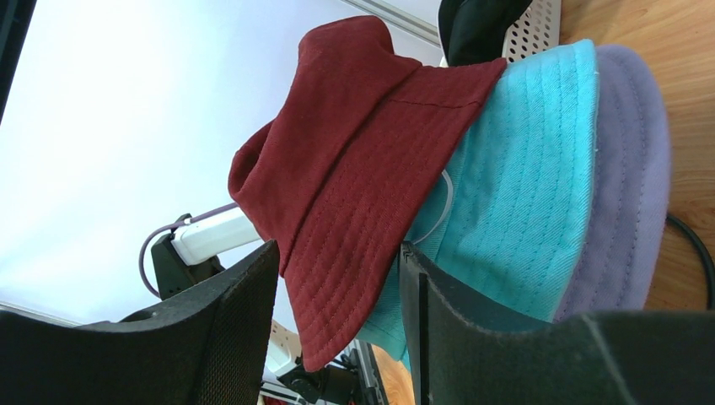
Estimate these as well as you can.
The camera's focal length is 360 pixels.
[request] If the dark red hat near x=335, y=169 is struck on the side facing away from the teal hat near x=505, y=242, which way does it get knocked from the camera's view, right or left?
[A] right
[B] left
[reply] A
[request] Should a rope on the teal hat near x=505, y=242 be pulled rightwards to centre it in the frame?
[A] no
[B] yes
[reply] A
